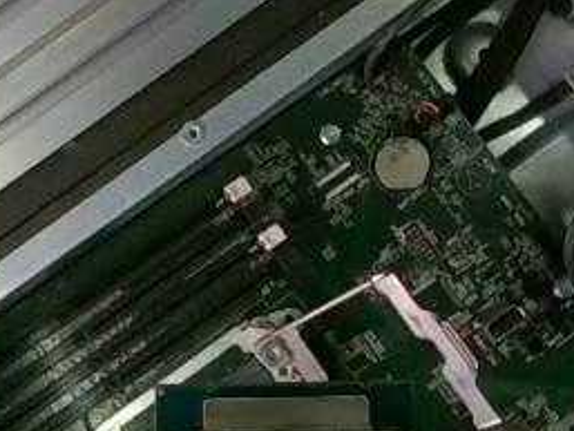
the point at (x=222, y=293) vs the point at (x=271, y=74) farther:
point at (x=222, y=293)
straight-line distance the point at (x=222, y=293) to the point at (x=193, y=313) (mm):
13
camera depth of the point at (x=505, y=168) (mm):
349
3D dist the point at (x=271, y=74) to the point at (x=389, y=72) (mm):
158
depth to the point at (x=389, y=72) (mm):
332
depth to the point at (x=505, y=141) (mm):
352
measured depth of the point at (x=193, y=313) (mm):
328
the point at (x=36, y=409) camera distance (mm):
326
